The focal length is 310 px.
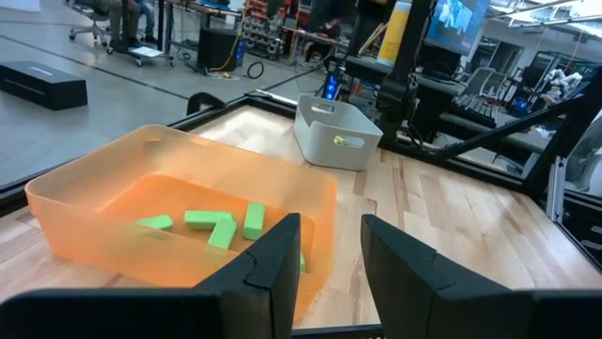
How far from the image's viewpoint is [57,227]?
0.24m

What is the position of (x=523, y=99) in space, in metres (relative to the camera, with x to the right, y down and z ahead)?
(2.273, -0.757, 3.118)

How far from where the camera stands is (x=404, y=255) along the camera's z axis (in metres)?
0.07

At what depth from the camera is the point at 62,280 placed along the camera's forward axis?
239mm

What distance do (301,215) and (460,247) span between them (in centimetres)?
22.9

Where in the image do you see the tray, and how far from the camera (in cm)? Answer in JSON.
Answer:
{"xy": [123, 203], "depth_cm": 32.6}

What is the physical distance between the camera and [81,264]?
0.833ft

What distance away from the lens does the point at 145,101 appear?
2.30 m

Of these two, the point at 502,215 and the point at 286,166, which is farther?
the point at 502,215

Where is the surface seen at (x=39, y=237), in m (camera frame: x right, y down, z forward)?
(-0.234, 0.058, 0.267)

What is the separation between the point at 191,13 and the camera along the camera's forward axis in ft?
11.46

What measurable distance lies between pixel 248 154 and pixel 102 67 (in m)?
2.96

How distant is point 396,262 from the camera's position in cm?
7.4

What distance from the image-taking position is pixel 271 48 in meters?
3.88

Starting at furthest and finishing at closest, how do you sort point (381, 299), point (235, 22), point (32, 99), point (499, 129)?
point (235, 22) > point (32, 99) > point (499, 129) > point (381, 299)

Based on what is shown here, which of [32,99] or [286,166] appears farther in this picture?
[32,99]

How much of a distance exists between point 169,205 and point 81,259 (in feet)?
0.34

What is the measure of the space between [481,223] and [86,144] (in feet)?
6.33
